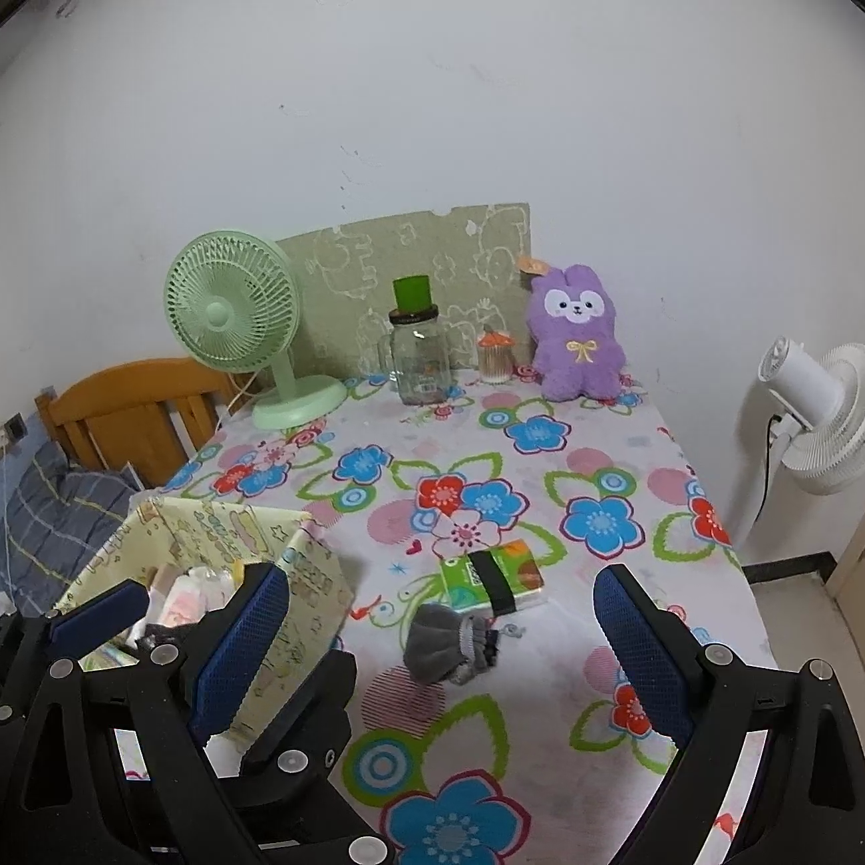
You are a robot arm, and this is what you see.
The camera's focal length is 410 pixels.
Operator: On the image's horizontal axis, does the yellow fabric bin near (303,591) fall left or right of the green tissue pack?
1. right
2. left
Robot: 2. left
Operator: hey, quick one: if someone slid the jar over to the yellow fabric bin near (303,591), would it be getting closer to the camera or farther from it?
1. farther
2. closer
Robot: 2. closer
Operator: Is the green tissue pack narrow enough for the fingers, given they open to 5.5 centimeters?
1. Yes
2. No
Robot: 2. No
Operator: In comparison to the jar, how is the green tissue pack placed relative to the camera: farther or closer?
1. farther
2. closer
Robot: 2. closer
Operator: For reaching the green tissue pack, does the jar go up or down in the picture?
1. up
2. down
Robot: 2. down
